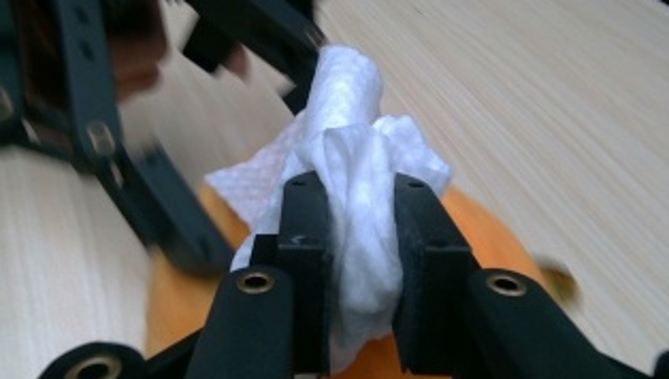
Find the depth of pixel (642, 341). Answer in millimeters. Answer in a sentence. Pixel (642, 341) has a depth from the camera of 230 mm.
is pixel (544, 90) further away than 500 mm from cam no
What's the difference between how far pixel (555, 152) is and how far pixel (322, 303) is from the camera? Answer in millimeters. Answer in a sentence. The additional distance from the camera to pixel (555, 152), beyond pixel (322, 303), is 233 mm.
